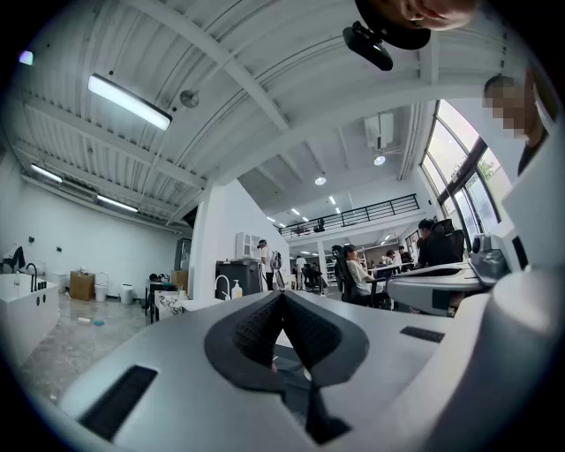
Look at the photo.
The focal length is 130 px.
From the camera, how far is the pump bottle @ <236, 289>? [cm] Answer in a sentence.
It's 125 centimetres away.
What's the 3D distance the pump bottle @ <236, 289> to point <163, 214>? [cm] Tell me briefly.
~390 centimetres
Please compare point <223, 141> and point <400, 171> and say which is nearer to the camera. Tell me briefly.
Point <223, 141>.
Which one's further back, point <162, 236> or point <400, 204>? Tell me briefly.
Point <400, 204>, I'd say.
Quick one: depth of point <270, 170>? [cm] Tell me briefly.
Somewhere near 682 centimetres.
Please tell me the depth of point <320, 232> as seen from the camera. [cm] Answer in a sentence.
It's about 679 centimetres away.
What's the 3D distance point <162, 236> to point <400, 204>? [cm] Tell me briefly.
About 995 centimetres apart.
